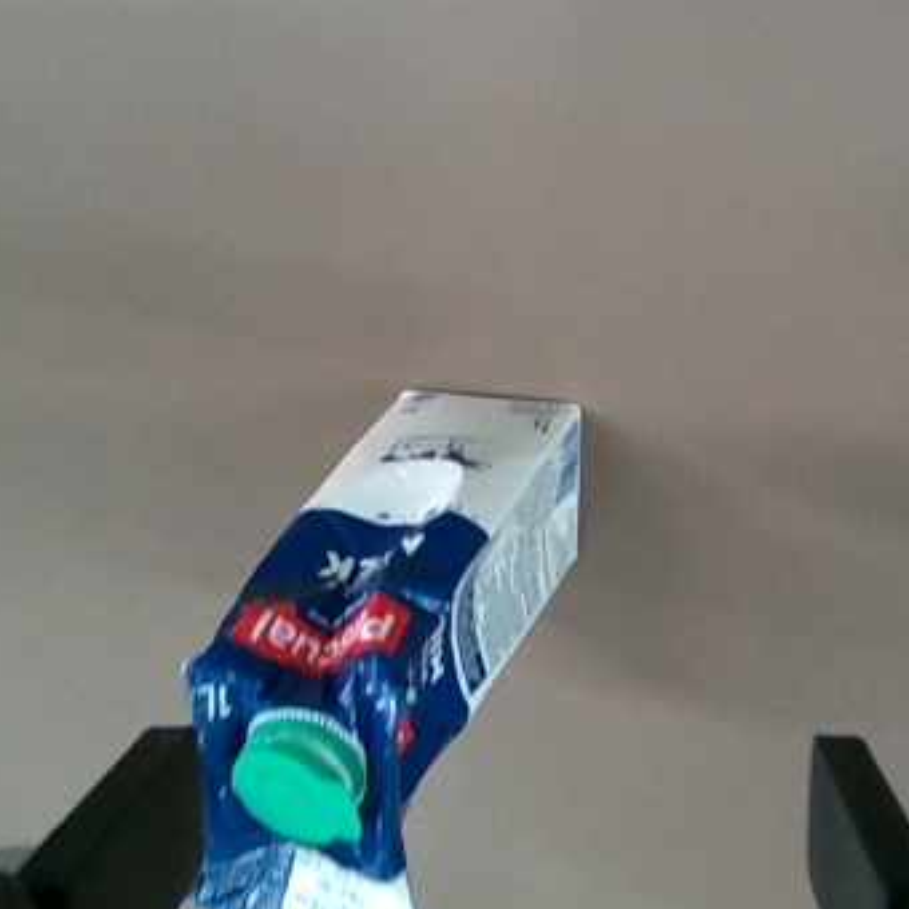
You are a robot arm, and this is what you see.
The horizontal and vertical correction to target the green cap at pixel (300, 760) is 2.2in to the left and 1.5in down.
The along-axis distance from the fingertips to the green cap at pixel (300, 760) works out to 2.9in.
